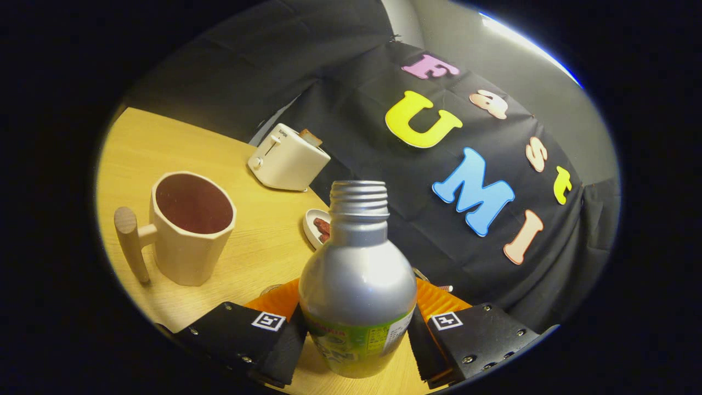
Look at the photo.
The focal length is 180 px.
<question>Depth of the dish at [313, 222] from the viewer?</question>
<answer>34.3 centimetres</answer>
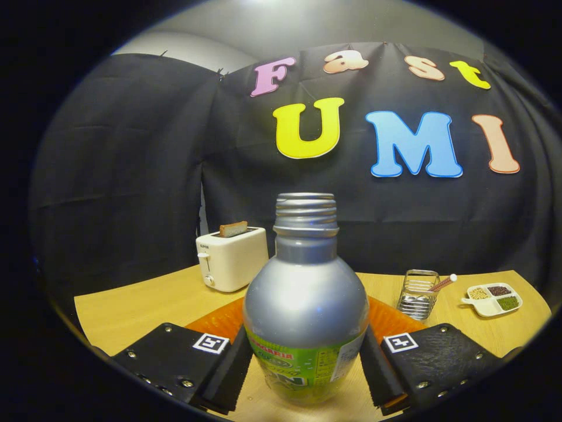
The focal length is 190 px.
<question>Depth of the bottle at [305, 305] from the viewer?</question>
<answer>6.9 centimetres</answer>
